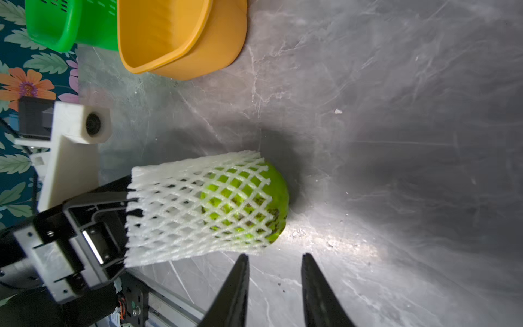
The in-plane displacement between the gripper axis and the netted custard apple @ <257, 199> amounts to one centimetre left and zero centimetres up.
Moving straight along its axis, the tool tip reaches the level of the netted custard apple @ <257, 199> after five centimetres.
